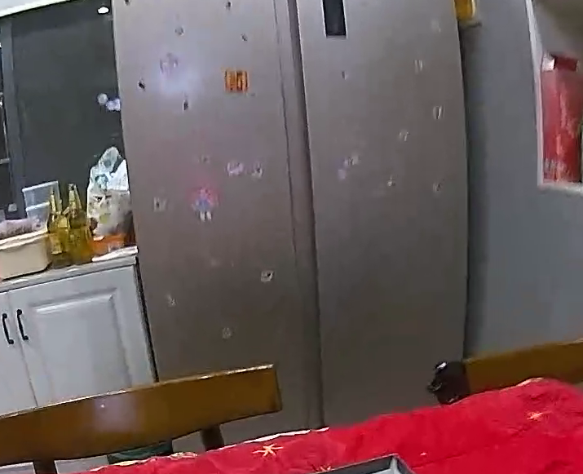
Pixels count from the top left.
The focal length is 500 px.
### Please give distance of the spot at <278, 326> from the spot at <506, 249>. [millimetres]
Somewhere around 659 millimetres.

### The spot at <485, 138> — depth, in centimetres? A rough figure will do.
133 centimetres, roughly.

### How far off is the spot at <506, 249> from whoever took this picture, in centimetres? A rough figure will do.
Close to 129 centimetres.

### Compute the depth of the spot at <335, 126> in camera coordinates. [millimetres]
Approximately 1242 millimetres.

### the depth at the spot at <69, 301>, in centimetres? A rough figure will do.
About 153 centimetres.

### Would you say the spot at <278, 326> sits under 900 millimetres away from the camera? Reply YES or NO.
NO

